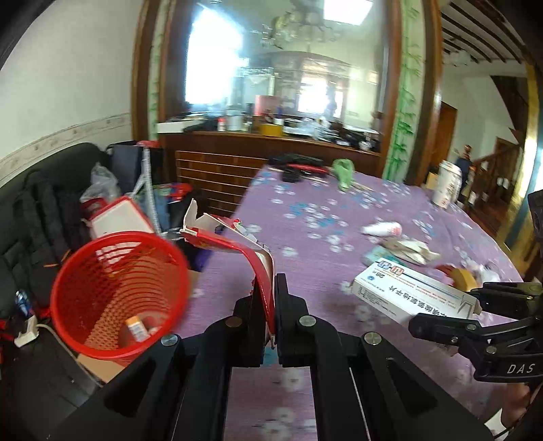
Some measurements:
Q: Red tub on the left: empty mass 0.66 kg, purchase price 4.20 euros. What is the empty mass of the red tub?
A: The red tub has an empty mass of 0.66 kg.
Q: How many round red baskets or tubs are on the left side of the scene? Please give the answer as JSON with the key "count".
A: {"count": 1}
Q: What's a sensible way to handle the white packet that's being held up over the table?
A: Grip it gently so that it doesn't get crushed or slip out.
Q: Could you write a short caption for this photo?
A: A black gripper holds a white packet above a patterned tablecloth strewn with assorted items.
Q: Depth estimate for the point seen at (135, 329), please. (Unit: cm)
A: approx. 25.8 cm
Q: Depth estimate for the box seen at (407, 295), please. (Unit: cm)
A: approx. 13.1 cm
